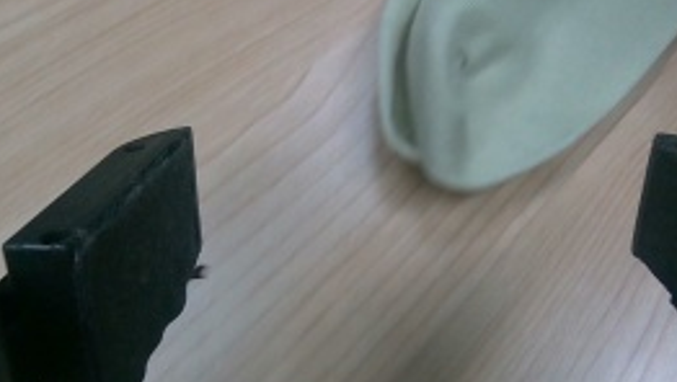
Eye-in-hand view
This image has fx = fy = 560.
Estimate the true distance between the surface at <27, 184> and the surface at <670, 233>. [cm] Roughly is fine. Roughly 16cm.
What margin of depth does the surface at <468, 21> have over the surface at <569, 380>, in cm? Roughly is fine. Roughly 3cm.
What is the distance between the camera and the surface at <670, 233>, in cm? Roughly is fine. Roughly 8cm.
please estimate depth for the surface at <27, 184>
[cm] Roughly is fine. Roughly 16cm.
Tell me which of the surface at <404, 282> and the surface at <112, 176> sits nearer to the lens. The surface at <112, 176>.
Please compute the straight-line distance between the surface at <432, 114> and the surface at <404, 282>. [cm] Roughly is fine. Roughly 5cm.
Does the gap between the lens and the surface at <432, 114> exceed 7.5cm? Yes.
